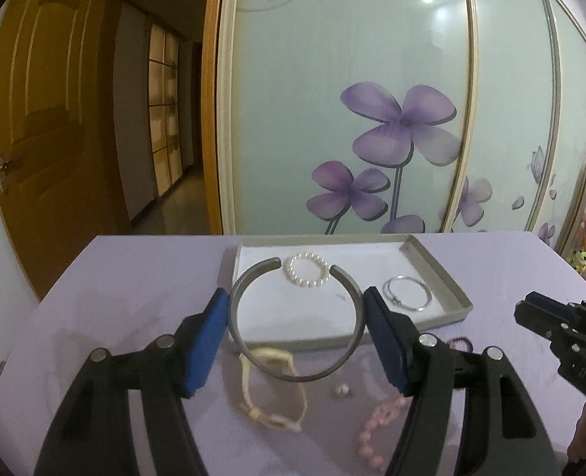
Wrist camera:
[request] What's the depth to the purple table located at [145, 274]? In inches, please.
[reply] 12.8in
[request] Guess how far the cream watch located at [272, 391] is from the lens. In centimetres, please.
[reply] 19.7cm
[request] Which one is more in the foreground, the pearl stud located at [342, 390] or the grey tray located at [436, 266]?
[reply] the pearl stud
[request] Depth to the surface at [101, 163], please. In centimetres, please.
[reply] 117.8cm
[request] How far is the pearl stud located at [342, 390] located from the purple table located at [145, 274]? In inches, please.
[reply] 12.2in
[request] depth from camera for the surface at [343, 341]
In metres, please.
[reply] 0.233m
